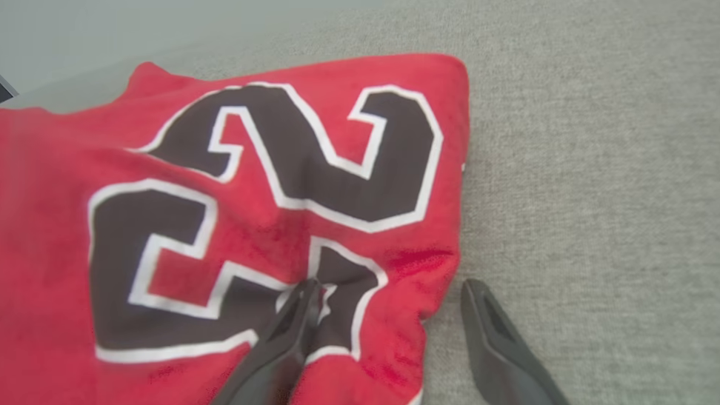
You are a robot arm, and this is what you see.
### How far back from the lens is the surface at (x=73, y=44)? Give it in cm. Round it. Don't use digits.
eighty-three centimetres

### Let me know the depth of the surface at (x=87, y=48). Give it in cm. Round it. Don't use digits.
eighty-three centimetres

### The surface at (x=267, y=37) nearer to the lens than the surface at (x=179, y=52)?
yep

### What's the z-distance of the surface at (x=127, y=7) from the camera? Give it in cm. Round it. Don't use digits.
seventy-four centimetres

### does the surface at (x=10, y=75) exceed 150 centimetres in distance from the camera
nope

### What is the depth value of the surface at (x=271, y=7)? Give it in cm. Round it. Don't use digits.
sixty-seven centimetres

